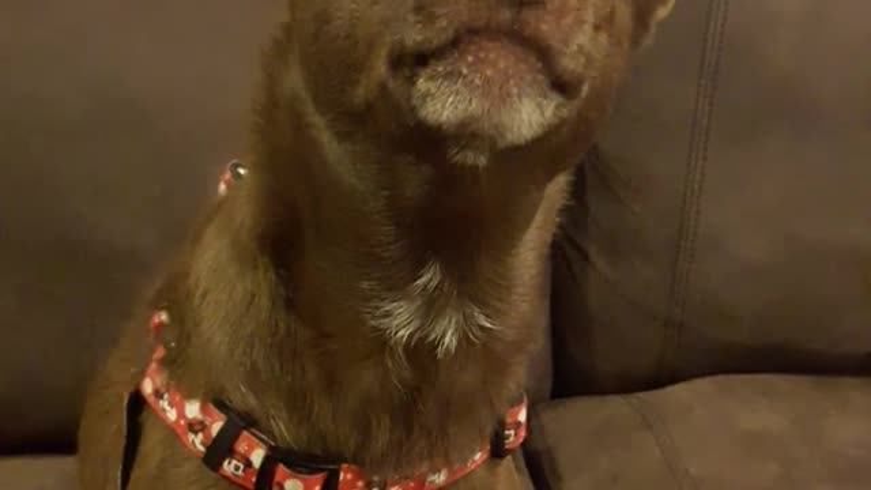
<question>Please tell me the depth of the black plastic buckle @ <225, 437> as seen from the camera.</question>
<answer>85.7 cm</answer>
<question>The black plastic buckle @ <225, 437> length?</question>
<answer>2.6 cm</answer>
